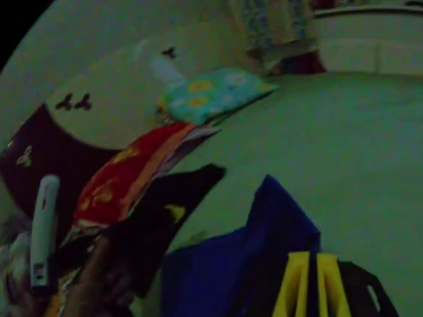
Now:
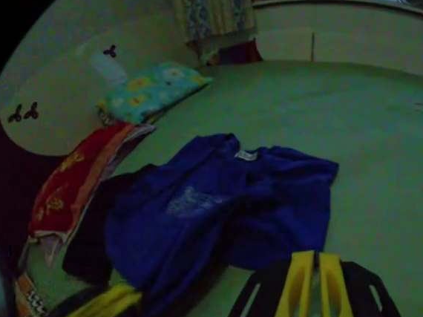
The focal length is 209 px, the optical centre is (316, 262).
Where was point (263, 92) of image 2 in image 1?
[331, 100]
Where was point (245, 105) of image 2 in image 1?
[314, 111]
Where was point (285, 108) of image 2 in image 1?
[361, 116]
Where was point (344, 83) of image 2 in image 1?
[415, 95]
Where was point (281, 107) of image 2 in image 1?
[356, 114]
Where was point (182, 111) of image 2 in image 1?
[245, 117]
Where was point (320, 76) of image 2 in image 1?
[389, 88]
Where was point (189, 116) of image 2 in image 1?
[253, 121]
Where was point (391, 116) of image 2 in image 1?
out of view
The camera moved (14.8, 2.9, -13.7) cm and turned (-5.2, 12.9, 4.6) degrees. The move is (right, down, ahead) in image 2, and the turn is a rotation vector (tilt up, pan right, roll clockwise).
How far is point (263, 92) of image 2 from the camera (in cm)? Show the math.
Same point in image 1: (331, 100)
Lens distortion: too large to triangulate
Depth by eye ≈ 124.2 cm
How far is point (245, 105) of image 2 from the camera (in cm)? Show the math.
Same point in image 1: (314, 111)
Lens distortion: too large to triangulate
Depth by eye ≈ 112.2 cm
